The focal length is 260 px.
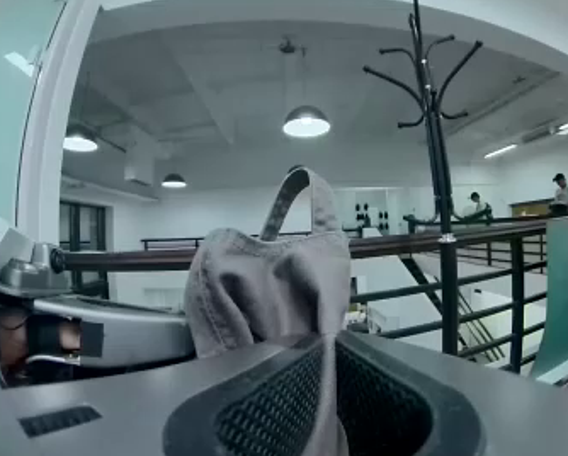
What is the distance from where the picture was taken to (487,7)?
882 millimetres

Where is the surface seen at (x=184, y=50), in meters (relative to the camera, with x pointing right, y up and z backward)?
(-1.232, 2.024, -2.573)

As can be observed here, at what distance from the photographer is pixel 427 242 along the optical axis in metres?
0.93

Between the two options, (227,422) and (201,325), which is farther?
(201,325)

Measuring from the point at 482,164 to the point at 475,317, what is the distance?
6.07 m

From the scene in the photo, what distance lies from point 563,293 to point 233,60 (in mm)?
3733

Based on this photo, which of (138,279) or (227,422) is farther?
(138,279)

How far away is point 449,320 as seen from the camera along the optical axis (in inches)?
24.62

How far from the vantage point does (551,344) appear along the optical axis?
0.81 metres

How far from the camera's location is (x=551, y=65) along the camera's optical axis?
1050 mm

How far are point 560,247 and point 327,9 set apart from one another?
5.344ft

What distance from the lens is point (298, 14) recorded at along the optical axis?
1.05 m

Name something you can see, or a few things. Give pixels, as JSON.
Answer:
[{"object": "cap", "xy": [266, 285]}]

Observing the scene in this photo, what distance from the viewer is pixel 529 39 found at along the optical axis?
2.967ft

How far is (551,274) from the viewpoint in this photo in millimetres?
776

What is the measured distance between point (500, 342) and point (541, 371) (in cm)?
34.8

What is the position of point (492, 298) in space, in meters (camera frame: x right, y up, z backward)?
(3.883, -1.440, -3.842)

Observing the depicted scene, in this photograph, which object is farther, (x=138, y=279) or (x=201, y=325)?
(x=138, y=279)
